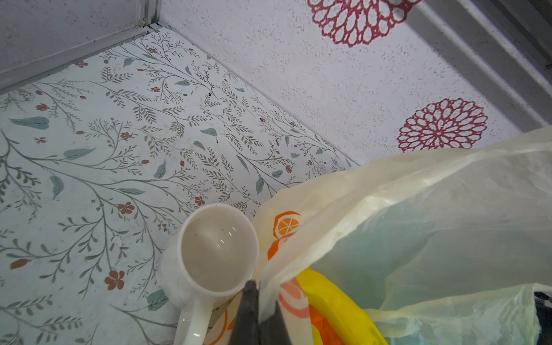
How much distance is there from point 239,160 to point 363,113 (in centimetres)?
35.7

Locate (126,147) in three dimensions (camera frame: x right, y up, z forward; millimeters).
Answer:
(-210, 32, 274)

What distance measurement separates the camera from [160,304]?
0.688 ft

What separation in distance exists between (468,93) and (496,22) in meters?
0.122

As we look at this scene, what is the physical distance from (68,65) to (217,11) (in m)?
0.314

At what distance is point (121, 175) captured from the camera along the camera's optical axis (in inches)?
9.96

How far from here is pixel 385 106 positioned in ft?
1.704

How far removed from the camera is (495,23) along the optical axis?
38.1cm

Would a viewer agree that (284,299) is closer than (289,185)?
Yes

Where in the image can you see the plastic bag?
(428, 215)

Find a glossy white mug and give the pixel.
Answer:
(217, 249)

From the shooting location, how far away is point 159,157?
0.959 ft

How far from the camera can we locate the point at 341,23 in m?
0.435

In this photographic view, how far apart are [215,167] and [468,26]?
1.680 feet

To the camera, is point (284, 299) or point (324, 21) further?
point (324, 21)

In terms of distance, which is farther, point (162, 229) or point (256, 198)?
point (256, 198)

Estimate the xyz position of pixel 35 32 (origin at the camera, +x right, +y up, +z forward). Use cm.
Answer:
(-37.2, 20.4, 29.2)

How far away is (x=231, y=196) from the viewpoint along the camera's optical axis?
12.67 inches

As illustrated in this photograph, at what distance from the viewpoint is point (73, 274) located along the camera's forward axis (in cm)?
18.5
